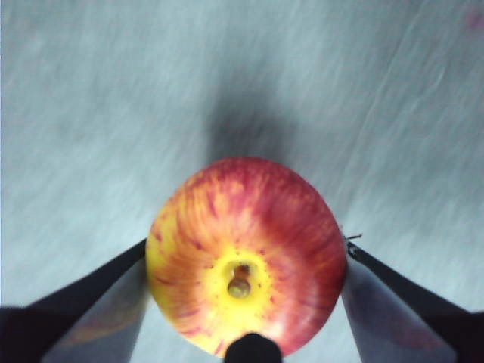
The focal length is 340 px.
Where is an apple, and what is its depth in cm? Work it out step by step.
Position in the image: (246, 256)
Edge pixels: (172, 196), (322, 325)
Apparent size = sqrt((322 - 172)^2 + (325 - 196)^2) = 198 px
Physical size ≈ 6.1 cm
Depth = focal length * physical size / apparent size = 340 * 6.1 / 198 = 10.5 cm
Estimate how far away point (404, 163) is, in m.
0.163
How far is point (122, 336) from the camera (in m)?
0.099
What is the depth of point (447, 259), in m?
0.168
